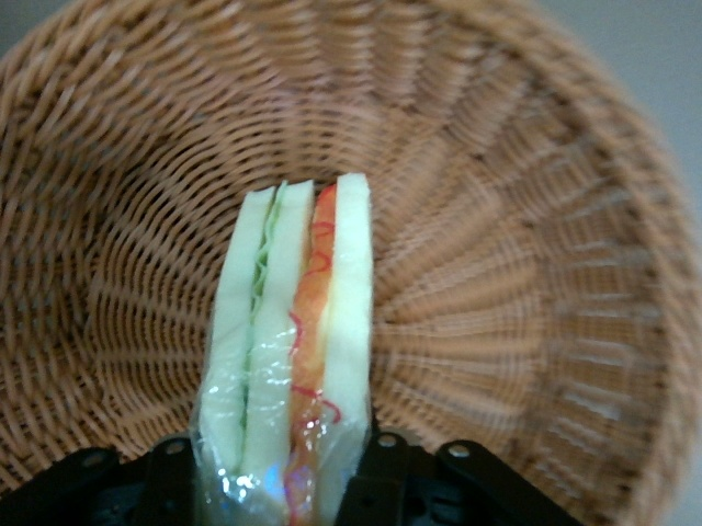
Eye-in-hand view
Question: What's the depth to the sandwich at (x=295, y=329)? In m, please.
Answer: 0.124 m

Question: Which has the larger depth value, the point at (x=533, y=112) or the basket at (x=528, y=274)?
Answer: The basket at (x=528, y=274)

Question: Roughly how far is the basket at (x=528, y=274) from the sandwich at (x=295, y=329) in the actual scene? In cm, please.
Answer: 11.0 cm

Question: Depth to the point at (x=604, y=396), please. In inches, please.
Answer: 6.5 in

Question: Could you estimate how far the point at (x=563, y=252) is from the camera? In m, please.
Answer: 0.171 m

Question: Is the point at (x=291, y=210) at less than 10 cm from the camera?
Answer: No

